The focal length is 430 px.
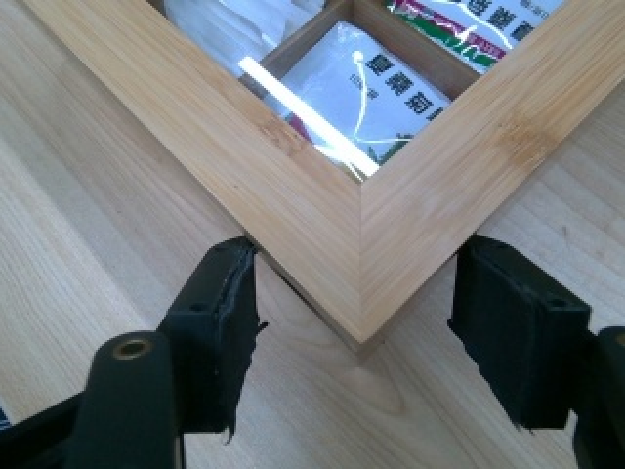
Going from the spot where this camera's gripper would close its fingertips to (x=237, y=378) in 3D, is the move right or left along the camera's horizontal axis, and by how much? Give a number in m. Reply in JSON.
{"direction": "left", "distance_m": 0.025}

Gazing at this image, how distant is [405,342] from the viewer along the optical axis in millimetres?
170

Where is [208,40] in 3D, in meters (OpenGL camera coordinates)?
(-0.035, 0.066, -0.145)

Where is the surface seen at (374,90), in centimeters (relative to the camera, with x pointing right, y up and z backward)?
(1.9, 4.4, -13.0)

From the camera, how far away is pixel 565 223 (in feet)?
0.588

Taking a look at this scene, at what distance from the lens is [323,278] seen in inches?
3.21

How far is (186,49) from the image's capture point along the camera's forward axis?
0.350ft

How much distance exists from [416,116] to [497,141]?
0.131ft

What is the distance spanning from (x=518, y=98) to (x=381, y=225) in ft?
0.146

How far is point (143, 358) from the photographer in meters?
0.063

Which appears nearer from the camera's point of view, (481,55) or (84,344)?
(481,55)

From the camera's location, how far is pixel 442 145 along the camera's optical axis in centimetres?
9.2

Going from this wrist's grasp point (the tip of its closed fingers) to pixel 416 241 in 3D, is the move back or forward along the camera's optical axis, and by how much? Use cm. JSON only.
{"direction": "back", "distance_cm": 2.8}

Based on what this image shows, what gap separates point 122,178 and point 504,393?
19.2cm

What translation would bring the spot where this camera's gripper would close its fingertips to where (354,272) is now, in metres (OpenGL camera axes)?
(-0.003, -0.001, 0.030)

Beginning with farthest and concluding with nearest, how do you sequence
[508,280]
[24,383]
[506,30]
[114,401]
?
[24,383] → [506,30] → [508,280] → [114,401]

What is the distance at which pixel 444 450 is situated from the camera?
156mm

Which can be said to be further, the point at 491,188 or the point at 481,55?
the point at 481,55

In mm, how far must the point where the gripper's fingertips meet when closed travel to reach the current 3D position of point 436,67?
66

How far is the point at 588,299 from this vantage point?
0.552 ft

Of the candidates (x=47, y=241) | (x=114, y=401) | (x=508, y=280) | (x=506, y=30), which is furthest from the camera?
(x=47, y=241)

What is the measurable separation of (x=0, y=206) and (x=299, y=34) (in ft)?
0.578

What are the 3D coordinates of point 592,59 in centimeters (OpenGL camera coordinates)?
(6.5, 4.1, -9.7)

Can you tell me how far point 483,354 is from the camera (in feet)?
0.280

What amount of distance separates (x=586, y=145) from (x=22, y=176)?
0.894 ft

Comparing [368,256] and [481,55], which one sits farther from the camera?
[481,55]

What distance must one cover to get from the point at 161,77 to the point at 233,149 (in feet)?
0.093
